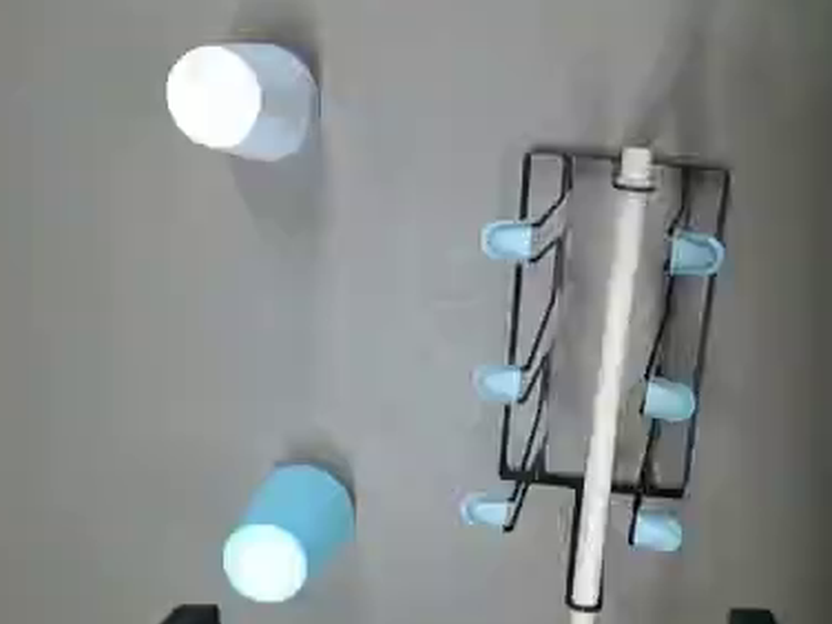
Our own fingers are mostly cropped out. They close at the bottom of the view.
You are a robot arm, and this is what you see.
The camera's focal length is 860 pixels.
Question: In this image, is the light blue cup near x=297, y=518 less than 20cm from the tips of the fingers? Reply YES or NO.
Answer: NO

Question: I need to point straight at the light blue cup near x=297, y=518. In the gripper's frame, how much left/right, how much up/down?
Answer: 14.6cm left, then 11.4cm down

